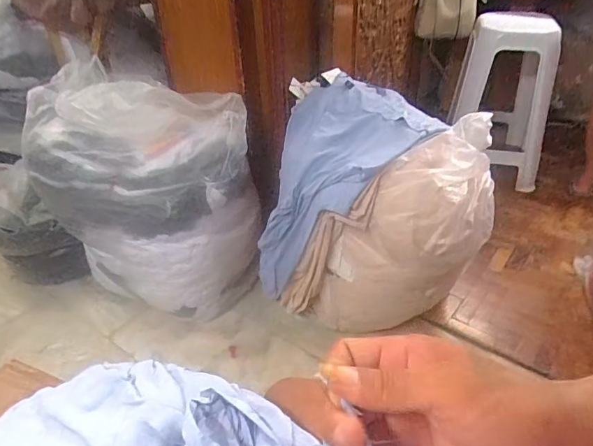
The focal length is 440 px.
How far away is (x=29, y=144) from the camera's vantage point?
1.093m

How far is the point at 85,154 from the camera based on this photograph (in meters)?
1.100

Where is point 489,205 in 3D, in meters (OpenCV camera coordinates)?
(0.451, -0.040, 1.040)

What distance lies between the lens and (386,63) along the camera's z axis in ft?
5.565

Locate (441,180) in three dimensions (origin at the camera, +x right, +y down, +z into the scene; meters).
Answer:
(0.314, -0.091, 0.964)

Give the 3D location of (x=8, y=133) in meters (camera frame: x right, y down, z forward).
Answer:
(-1.012, -0.315, 1.539)

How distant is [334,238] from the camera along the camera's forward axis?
111.5 centimetres

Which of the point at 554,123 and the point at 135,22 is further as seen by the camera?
the point at 554,123

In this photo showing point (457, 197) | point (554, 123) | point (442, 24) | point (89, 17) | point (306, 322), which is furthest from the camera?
point (554, 123)

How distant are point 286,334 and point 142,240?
48.1 centimetres

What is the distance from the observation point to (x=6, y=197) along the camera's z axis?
1.254 metres

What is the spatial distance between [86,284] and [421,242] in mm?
1089

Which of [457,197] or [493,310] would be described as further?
[493,310]

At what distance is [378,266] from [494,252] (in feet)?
2.278

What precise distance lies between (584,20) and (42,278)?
2.282 m

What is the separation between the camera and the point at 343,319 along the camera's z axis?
3.832ft

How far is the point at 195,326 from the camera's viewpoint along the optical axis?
4.147ft

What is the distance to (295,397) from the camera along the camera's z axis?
538 millimetres

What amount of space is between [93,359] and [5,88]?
0.941 m

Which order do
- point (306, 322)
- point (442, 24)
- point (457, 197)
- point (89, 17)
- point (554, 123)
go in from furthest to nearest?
point (554, 123) > point (442, 24) > point (306, 322) > point (89, 17) > point (457, 197)

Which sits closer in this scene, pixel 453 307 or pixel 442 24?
pixel 453 307

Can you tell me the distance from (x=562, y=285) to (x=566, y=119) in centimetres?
127.2

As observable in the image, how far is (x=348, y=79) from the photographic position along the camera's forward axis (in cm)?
118.6
